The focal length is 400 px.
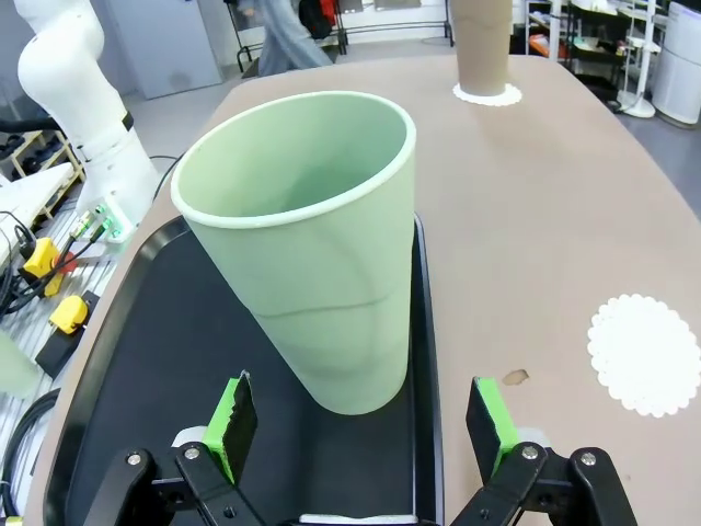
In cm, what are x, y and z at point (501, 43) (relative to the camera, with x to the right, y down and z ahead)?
(18.6, -29.3, 41.3)

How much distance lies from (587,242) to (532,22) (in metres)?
3.026

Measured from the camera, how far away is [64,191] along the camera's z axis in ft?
7.570

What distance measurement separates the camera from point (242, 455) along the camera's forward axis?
112mm

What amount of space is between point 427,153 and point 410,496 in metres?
0.327

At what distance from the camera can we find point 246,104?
22.37 inches

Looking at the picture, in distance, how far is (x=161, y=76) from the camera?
10.454 feet

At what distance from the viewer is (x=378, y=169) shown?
0.533 ft

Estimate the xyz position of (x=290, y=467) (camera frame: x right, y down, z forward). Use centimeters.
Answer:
(-3.5, 10.8, 20.6)

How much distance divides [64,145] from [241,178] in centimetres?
300.4

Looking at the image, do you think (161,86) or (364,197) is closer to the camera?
(364,197)

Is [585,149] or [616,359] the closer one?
[616,359]

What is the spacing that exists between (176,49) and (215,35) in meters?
0.380

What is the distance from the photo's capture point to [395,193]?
4.43 inches

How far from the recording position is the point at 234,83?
3.130 metres

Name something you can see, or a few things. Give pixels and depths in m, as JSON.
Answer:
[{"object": "bare coaster", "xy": [647, 354], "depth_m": 0.212}]

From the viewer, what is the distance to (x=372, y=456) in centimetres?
20.4

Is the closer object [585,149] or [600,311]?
[600,311]
